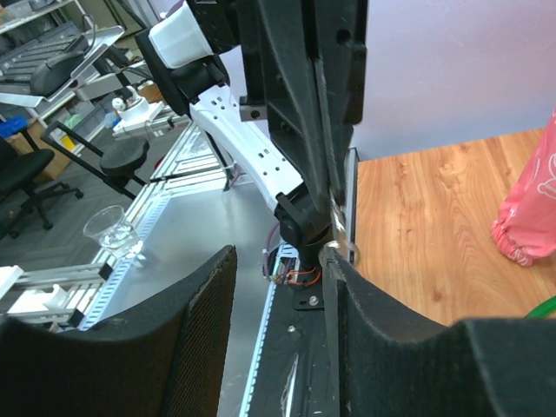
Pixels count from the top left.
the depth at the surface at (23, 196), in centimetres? It's about 337.7 centimetres away.
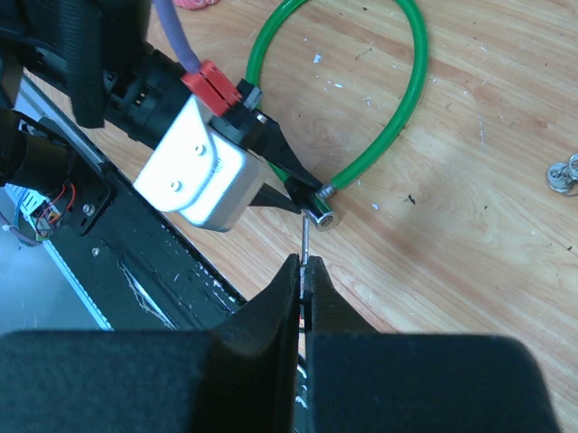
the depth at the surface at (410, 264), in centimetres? It's about 30.0 centimetres away.
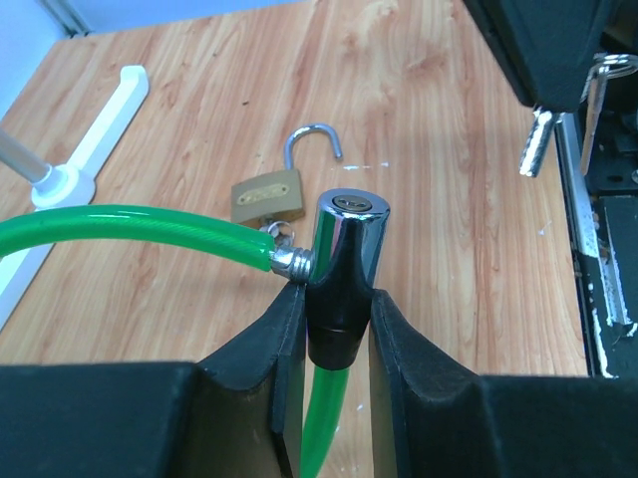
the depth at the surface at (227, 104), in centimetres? It's about 50.6 centimetres away.
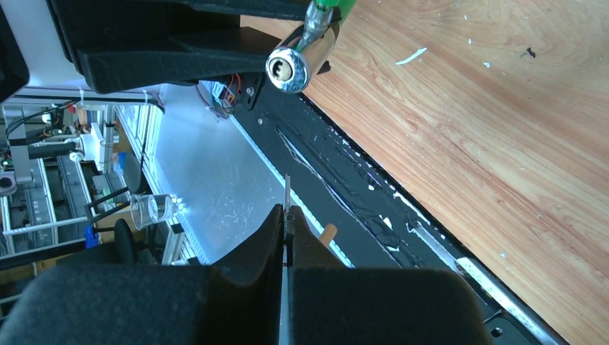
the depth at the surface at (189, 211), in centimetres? It's about 75.9 centimetres away.
